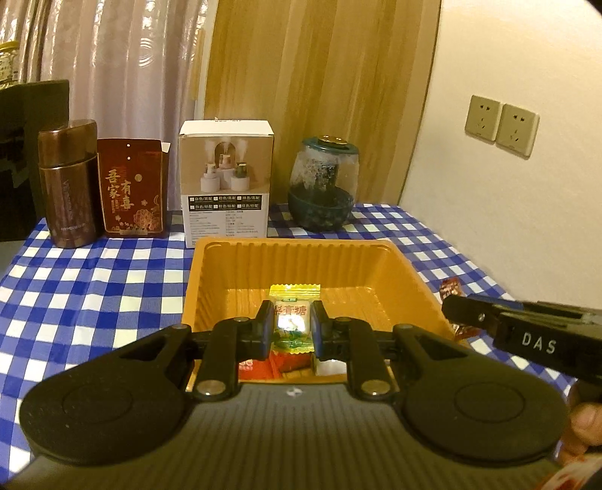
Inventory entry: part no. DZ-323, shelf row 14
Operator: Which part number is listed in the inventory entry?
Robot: DZ-323
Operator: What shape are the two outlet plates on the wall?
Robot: They are roughly square.
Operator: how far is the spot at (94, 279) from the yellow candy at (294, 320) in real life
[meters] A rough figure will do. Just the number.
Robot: 0.33
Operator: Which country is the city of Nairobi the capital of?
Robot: Kenya
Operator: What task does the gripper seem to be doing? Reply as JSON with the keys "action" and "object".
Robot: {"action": "holding over or placing into a bin", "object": "small wrapped packet"}
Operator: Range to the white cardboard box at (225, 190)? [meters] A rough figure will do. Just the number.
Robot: 0.40
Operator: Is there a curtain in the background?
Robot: Yes, a shiny curtain hangs at the back left.
